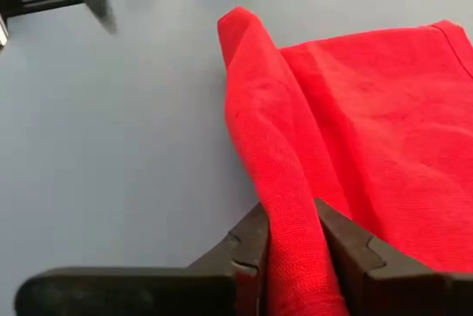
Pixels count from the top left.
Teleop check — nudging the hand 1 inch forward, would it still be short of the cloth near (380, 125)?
yes
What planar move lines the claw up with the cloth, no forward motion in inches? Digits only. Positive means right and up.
(2.1, 0.7)
